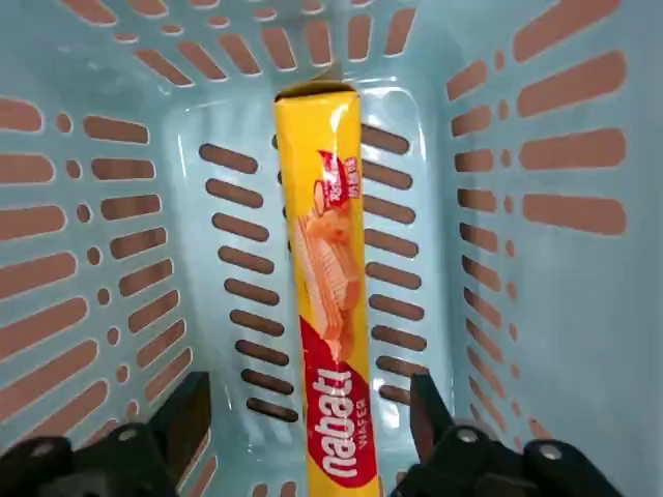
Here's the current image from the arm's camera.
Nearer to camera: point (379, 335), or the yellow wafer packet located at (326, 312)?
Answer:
the yellow wafer packet located at (326, 312)
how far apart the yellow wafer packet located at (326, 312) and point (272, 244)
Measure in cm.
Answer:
10.8 centimetres
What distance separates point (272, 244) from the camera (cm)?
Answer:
26.0 centimetres
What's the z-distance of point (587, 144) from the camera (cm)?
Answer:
11.7 centimetres
